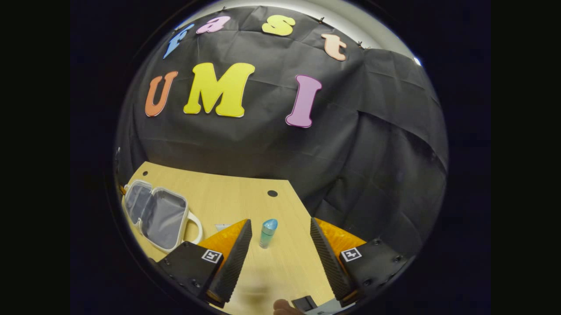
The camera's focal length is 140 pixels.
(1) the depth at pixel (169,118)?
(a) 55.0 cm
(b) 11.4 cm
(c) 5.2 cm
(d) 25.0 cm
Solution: a
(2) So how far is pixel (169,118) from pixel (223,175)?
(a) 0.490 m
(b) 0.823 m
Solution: a
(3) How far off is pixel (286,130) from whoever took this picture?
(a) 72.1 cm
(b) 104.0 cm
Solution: a
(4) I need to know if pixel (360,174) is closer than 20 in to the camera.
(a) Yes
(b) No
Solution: b
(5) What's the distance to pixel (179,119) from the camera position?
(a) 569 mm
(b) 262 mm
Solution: a
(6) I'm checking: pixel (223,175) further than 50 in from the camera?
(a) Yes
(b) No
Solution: b
